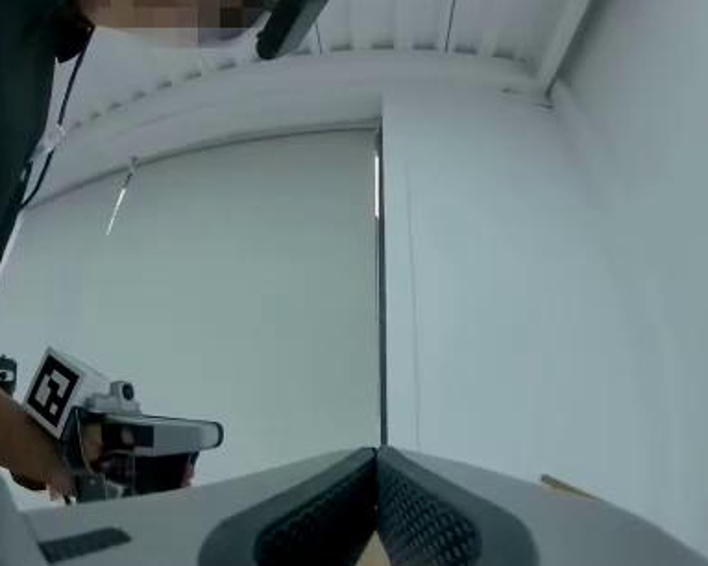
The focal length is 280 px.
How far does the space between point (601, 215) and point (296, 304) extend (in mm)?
1466

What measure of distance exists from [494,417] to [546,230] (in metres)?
0.79

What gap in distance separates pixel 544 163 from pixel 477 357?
40.39 inches

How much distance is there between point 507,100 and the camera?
52.93 inches

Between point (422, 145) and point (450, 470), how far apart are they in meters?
1.39

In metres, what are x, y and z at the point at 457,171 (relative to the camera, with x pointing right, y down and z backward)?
(0.449, -0.506, -1.162)

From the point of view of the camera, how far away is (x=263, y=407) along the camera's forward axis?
3.540 ft

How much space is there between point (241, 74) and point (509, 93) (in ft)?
5.27

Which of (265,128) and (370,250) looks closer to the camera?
(370,250)

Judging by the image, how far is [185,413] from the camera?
110.4 cm

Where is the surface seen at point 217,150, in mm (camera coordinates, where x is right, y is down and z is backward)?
(-883, -861, -1674)

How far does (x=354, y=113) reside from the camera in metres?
1.59

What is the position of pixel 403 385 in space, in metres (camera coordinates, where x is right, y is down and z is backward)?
(0.161, 0.334, -0.858)

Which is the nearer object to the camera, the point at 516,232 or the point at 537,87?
the point at 516,232

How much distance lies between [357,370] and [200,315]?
2.628ft

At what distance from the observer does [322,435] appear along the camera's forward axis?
1011mm

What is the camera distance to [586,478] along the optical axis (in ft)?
2.10

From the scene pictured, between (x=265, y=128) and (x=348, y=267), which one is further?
(x=265, y=128)

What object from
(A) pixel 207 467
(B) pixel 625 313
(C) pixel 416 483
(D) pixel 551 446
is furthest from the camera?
(A) pixel 207 467

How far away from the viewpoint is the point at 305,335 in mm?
1173

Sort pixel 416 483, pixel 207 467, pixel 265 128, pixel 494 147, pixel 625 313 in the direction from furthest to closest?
pixel 265 128, pixel 494 147, pixel 207 467, pixel 625 313, pixel 416 483

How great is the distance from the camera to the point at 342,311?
1.20 meters

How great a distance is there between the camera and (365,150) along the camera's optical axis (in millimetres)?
1534
